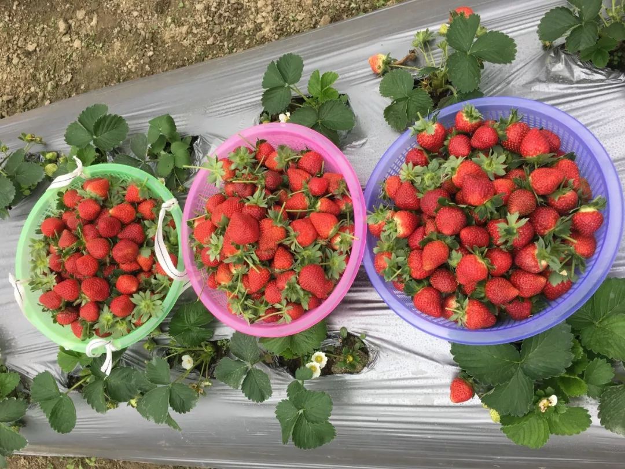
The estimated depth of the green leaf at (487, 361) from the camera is six hundred sixty millimetres.
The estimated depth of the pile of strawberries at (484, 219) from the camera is five hundred ninety-five millimetres.
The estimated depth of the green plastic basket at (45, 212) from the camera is eight hundred sixteen millimetres.
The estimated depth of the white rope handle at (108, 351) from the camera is seven hundred fifteen millimetres.
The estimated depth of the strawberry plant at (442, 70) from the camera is seven hundred twenty-one millimetres.
